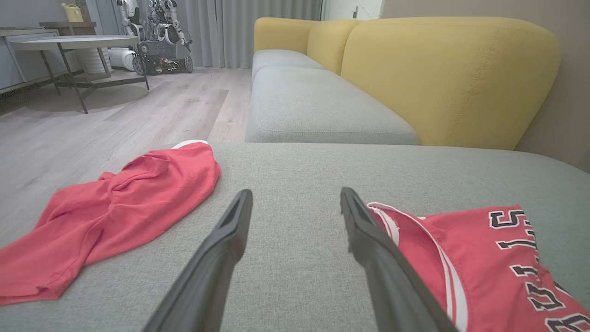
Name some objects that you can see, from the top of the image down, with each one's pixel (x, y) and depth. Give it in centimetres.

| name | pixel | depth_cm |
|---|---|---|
| yellow pitcher | [73, 12] | 207.2 |
| gray curtain | [221, 32] | 320.8 |
| round coffee table | [64, 44] | 133.3 |
| wheeled robot | [155, 51] | 271.1 |
| white cylinder | [121, 57] | 268.7 |
| white ribbed bin | [90, 58] | 240.2 |
| yellow and gray sofa | [476, 82] | 60.4 |
| red cloth | [86, 224] | 23.7 |
| red basketball jersey | [482, 266] | 21.6 |

